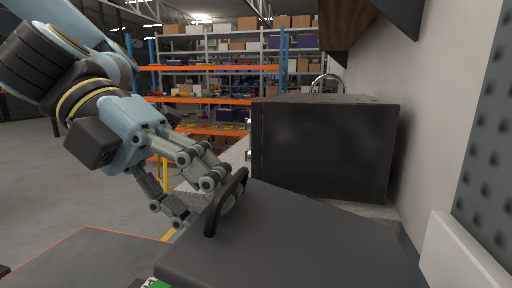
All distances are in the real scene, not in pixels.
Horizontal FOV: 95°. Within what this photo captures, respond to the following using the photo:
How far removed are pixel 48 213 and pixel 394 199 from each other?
113.52 inches

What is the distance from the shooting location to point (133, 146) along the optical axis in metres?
0.215

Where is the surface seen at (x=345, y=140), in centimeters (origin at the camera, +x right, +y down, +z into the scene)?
(22.2, -0.9, 58.2)

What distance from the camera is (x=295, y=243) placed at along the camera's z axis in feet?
0.681

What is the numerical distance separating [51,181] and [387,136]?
3751 millimetres

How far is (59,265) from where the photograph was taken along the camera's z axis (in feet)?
1.415

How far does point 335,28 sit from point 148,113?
118.2 centimetres

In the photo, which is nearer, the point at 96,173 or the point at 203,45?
the point at 96,173

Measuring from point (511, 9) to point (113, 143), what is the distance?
425mm

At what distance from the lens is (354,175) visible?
59.8cm

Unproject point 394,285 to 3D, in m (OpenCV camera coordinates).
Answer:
(0.112, 0.114, 0.189)

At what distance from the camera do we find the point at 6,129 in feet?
19.490

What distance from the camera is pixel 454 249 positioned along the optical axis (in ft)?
0.916

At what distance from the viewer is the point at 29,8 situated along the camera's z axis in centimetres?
41.2

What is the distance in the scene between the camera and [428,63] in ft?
1.593

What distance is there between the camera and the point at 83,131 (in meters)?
0.191

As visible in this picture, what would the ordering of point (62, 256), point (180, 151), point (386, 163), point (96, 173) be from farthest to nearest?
1. point (96, 173)
2. point (386, 163)
3. point (62, 256)
4. point (180, 151)

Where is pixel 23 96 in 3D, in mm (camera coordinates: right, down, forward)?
(-220, -45, 222)

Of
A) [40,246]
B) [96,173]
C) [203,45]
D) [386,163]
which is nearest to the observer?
[386,163]

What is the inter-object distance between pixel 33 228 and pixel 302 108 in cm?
259.4

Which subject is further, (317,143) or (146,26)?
(146,26)

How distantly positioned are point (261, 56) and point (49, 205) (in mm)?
3133

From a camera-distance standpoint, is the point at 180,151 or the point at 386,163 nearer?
the point at 180,151
